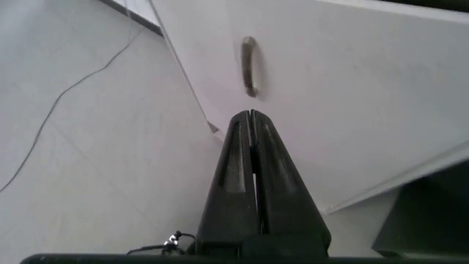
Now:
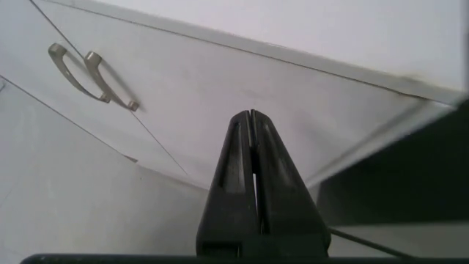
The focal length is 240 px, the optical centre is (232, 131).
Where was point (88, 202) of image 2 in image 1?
[168, 154]
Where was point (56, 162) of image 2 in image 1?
[152, 115]
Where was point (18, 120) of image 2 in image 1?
[132, 75]
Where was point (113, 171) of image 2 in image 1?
[194, 135]
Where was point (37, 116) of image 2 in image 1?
[146, 75]
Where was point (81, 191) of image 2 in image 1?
[165, 144]
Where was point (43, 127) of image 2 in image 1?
[148, 84]
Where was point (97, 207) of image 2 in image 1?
[174, 161]
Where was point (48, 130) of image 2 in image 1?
[151, 88]
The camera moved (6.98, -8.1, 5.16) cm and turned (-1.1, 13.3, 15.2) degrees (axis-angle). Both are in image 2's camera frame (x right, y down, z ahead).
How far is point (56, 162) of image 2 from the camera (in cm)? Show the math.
Match in image 1: (152, 115)
Lens distortion: small
Without the rotation = (152, 115) rotated by (1.1, -13.3, -15.2) degrees = (82, 140)
Disparity in x = 82 − 56 = 26 px
Pixels from centre = 82 − 232 = -150 px
Depth = (focal length × move right − pixels from centre × move ahead) / disparity = (240 × 6.98 − (-150) × 5.16) / 26 = (1675.2 − (-774)) / 26 = 2449.2 / 26 = 94.2 cm
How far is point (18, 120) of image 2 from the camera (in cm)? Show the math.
Match in image 1: (132, 75)
Lens distortion: small
Without the rotation = (132, 75) rotated by (1.1, -13.3, -15.2) degrees = (44, 102)
Disparity in x = 44 − 18 = 26 px
Pixels from centre = 44 − 232 = -188 px
Depth = (focal length × move right − pixels from centre × move ahead) / disparity = (240 × 6.98 − (-188) × 5.16) / 26 = (1675.2 − (-970.08)) / 26 = 2645.28 / 26 = 101.7 cm
